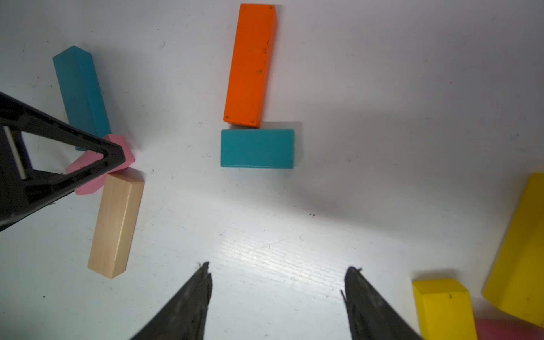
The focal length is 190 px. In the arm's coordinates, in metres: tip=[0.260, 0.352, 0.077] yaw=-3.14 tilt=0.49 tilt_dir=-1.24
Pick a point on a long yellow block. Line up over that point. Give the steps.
Long yellow block: at (442, 298)
Where the gripper would land: (291, 233)
Gap right in the image ≈ 0.106 m
Gap up in the image ≈ -0.032 m
Image right, in the arm's axes = (cos(yaw), sin(yaw)) = (cos(-3.14), sin(-3.14)) = (-1.000, -0.002)
Image up, in the arm's axes = (-sin(yaw), cos(yaw)) = (0.002, -1.000)
Move = gap right · image right + gap up · image up = 0.106 · (-1.000, -0.002) + (-0.032) · (0.002, -1.000) = (-0.106, 0.032) m
Target = tip + move = (0.260, 0.352) + (-0.106, 0.032) = (0.154, 0.384) m
Length of the move = √((-0.106)² + 0.032²) = 0.111 m
Lined up already (within 0.02 m)? 0.111 ≥ 0.02, so no
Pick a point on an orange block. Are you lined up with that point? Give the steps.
Orange block: at (257, 18)
Where the gripper would land: (291, 233)
Gap right in the image ≈ -0.026 m
Gap up in the image ≈ 0.160 m
Image right, in the arm's axes = (cos(yaw), sin(yaw)) = (cos(-3.14), sin(-3.14)) = (-1.000, -0.002)
Image up, in the arm's axes = (-sin(yaw), cos(yaw)) = (0.002, -1.000)
Move = gap right · image right + gap up · image up = -0.026 · (-1.000, -0.002) + 0.160 · (0.002, -1.000) = (0.026, -0.160) m
Target = tip + move = (0.260, 0.352) + (0.026, -0.160) = (0.286, 0.192) m
Length of the move = √(0.026² + (-0.160)²) = 0.162 m
Lined up (within 0.02 m)? 0.162 ≥ 0.02, so no
